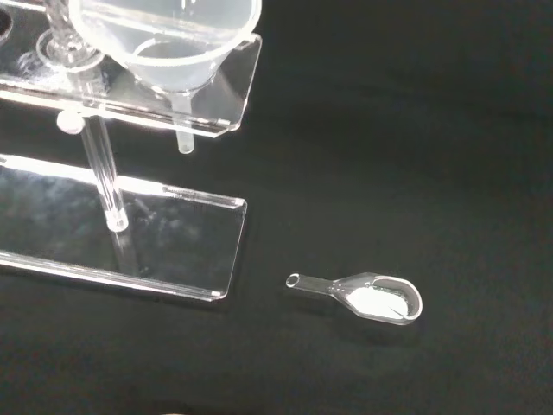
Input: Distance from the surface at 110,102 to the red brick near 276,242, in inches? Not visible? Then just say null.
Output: null
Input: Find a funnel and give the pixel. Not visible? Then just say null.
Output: 163,38
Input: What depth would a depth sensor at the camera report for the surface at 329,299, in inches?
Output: 16.6 in
